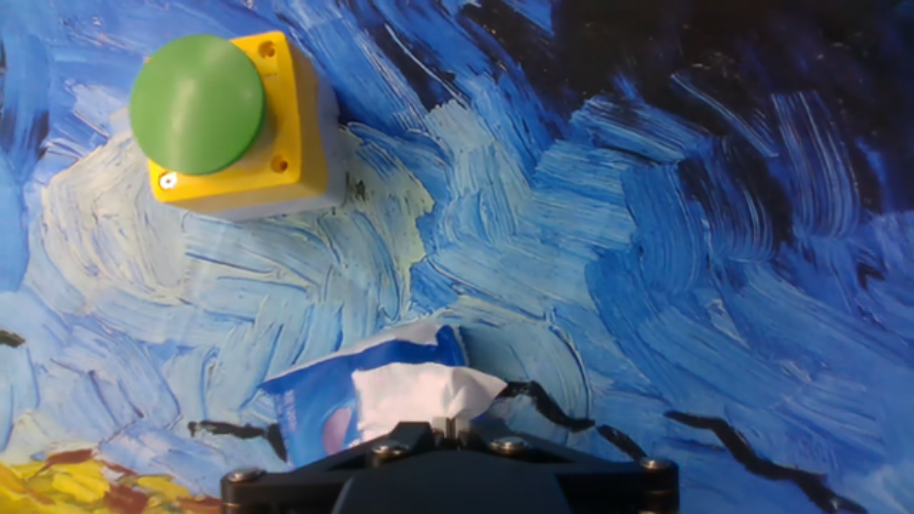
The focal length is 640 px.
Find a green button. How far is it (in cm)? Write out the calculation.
Position in the image: (197, 99)
Edges: (159, 163), (236, 47)
Apparent size = sqrt((236 - 159)^2 + (163 - 47)^2) = 139 px
True size ≈ 5.7 cm
Distance from the camera = focal length * true size / apparent size = 640 * 5.7 / 139 = 26.2 cm
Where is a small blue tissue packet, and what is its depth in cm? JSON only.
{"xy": [392, 380], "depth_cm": 24.7}
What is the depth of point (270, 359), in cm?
33.8
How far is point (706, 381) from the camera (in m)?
0.307
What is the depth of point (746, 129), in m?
0.316
